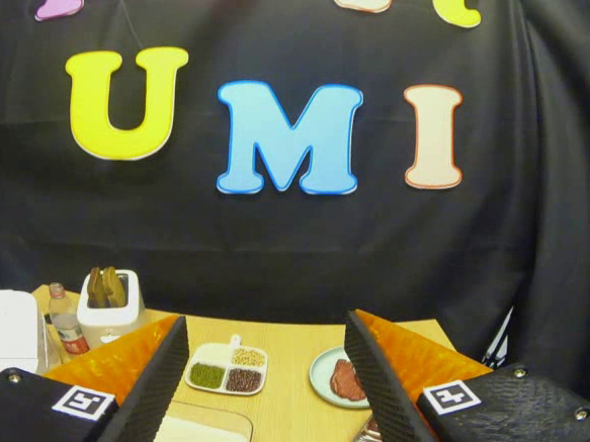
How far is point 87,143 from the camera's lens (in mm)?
668

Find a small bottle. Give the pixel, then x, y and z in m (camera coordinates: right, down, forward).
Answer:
(66,330), at (-0.427, 0.257, 0.483)

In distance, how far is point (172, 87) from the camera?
2.179 feet

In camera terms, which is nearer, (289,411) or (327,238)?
(289,411)

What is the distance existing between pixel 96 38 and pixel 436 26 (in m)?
0.932

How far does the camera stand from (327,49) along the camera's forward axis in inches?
27.55

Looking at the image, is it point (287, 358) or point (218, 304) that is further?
point (218, 304)

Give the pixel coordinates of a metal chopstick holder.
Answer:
[367, 434]

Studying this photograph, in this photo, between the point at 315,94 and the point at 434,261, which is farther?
the point at 434,261

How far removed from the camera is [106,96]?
0.638m

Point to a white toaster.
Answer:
(106,304)

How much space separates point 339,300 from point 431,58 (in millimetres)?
812

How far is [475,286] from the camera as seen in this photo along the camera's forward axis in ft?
2.984

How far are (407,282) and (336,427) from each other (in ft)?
1.792

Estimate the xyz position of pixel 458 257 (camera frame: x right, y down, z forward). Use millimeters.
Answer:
(502, 138, 909)

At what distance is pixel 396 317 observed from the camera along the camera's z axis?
0.950 metres

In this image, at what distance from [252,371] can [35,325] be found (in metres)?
0.428

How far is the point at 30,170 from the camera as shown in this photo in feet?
2.181

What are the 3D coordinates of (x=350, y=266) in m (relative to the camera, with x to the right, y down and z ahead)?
(0.153, 0.143, 0.880)

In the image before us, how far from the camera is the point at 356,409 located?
522 mm
